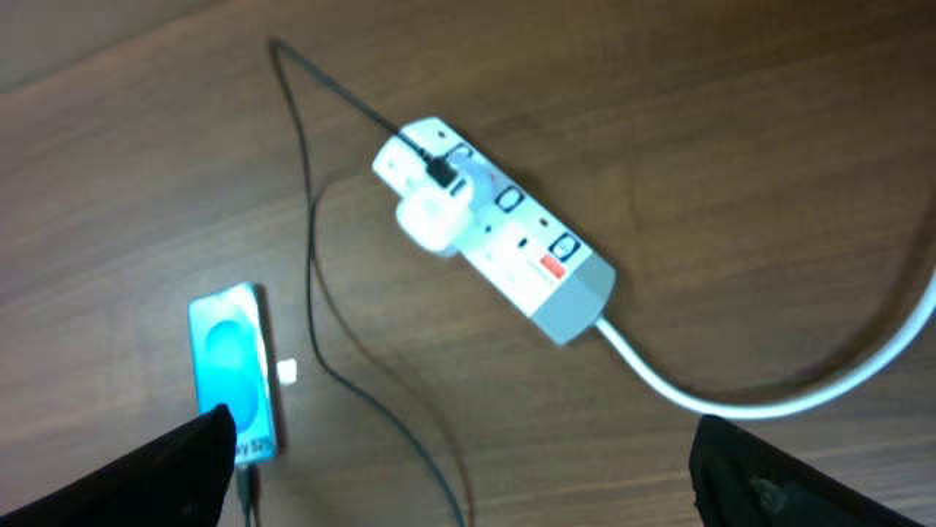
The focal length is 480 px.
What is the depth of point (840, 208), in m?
0.320
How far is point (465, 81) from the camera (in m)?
0.405
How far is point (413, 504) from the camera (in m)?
0.349
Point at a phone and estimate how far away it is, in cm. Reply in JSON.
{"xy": [228, 346], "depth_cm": 40.1}
